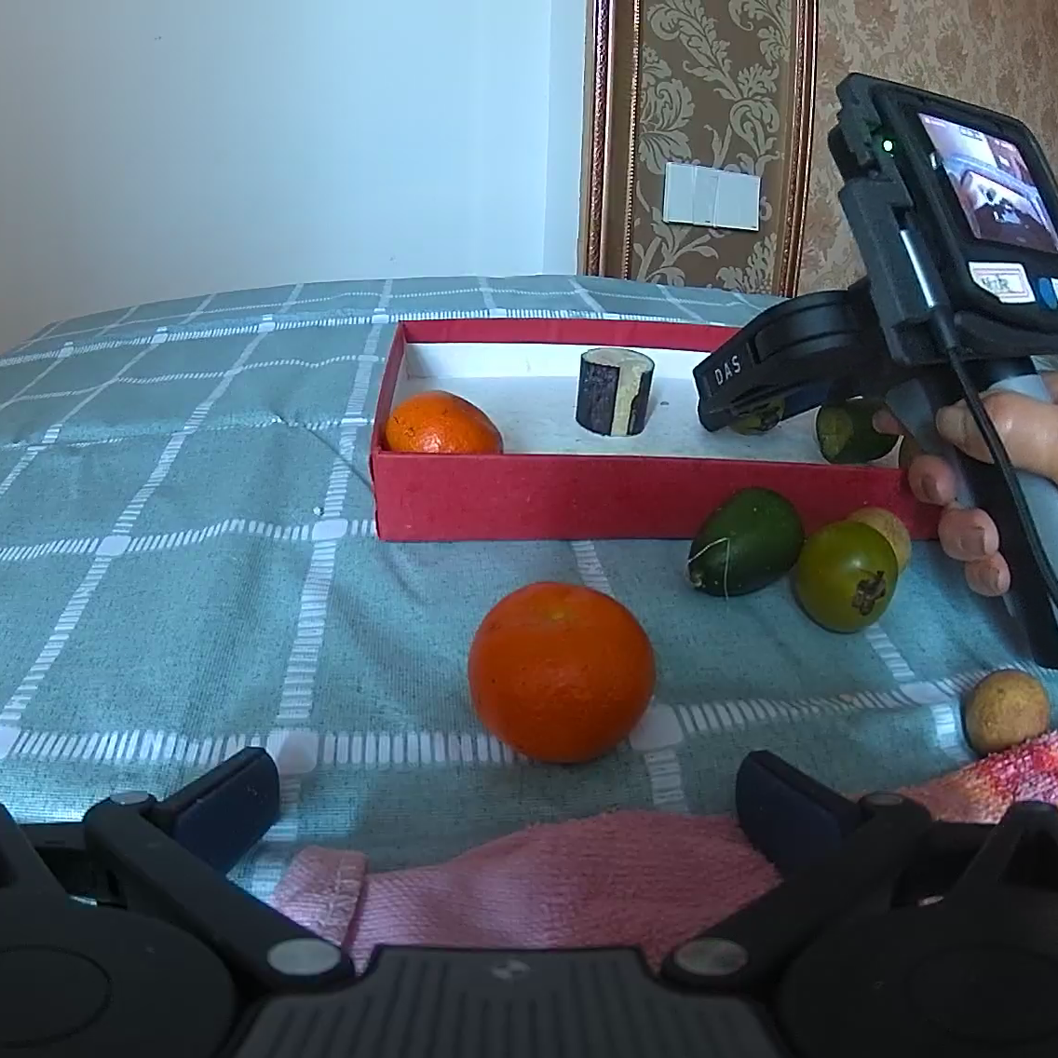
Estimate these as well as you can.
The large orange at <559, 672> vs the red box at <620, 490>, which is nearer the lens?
The large orange.

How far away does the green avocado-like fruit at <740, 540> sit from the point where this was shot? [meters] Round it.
Approximately 0.21 m.

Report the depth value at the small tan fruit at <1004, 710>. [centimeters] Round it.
Approximately 15 cm.

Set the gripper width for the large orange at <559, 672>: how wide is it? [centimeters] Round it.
Approximately 4 cm.

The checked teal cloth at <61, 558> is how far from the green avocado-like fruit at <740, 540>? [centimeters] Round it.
Approximately 24 cm.

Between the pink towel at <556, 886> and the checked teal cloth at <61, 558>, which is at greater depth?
The checked teal cloth.

